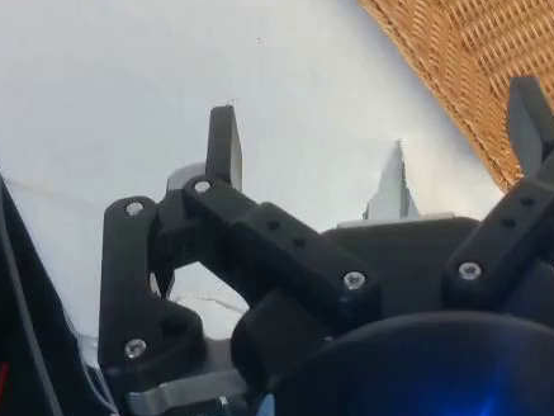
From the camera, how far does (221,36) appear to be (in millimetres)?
613

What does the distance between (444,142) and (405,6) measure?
0.18 meters

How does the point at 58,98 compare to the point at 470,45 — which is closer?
the point at 470,45

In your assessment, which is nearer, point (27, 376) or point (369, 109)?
point (369, 109)

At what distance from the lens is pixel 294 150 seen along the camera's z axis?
701 millimetres

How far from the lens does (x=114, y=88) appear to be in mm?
652

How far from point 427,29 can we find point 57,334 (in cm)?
80.6

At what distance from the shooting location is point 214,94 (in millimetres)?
655

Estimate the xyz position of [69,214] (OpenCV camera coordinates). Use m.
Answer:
(-0.207, 0.007, 0.770)

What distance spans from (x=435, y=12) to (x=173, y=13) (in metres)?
0.20

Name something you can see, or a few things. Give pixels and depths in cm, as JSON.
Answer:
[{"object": "woven wicker basket", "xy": [530, 8], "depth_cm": 57.9}]

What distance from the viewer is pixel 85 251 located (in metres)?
0.81

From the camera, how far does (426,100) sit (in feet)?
2.16

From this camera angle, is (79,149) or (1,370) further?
(1,370)

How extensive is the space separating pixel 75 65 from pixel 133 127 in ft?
0.25

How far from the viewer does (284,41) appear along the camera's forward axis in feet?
2.02

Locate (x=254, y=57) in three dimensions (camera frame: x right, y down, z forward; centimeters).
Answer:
(-1.9, -12.2, 62.8)

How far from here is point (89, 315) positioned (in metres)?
0.90
